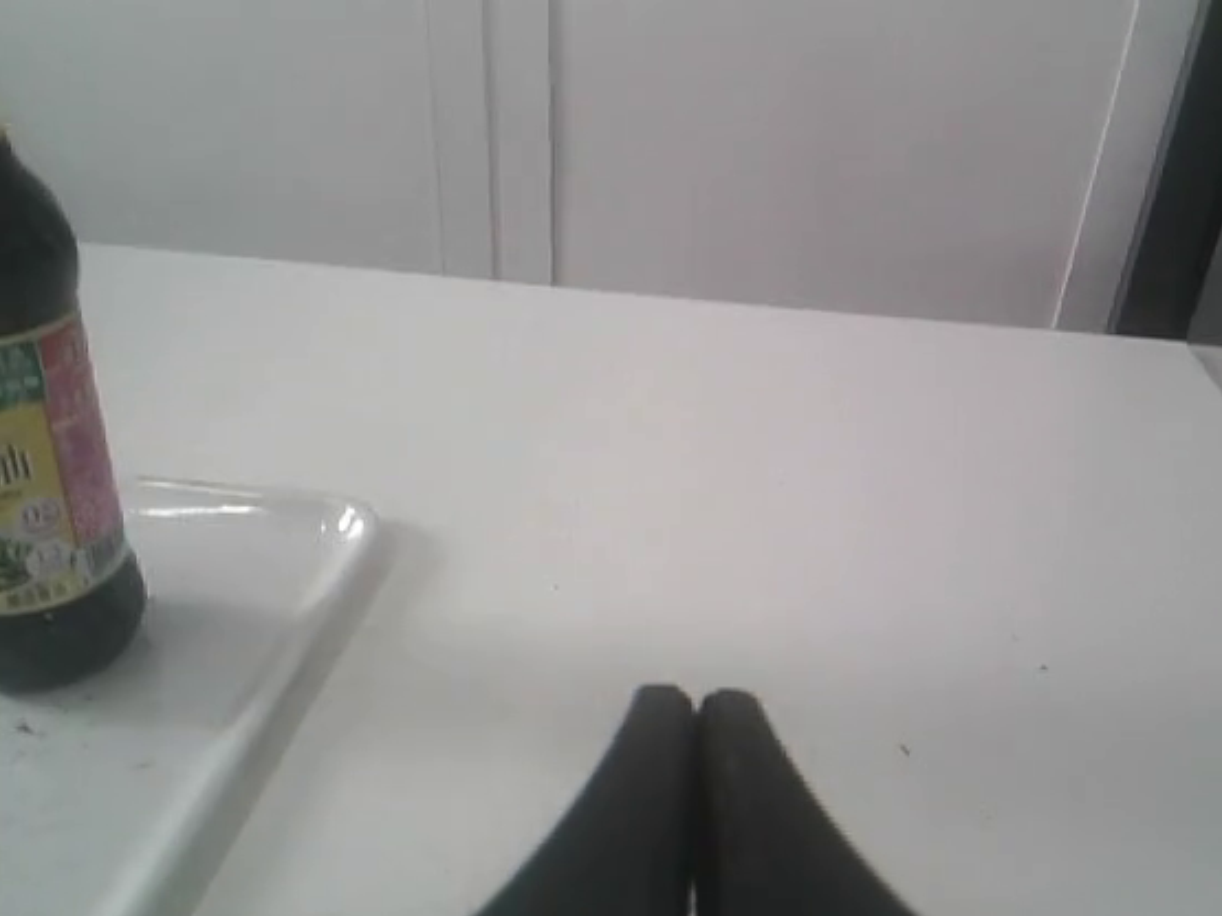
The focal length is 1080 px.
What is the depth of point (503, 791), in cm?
34.8
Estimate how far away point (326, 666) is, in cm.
39.3
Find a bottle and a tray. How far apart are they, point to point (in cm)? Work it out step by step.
Bottle: pixel (69, 589), depth ≈ 35.3 cm
Tray: pixel (128, 771), depth ≈ 34.4 cm
Gap in the image plane ≈ 6.1 cm
Depth gap = 35.3 − 34.4 = 0.9 cm
Distance = √(gap in the image plane² + depth gap²) = √(6.1² + 0.9²) = 6.2 cm
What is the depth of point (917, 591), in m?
0.455
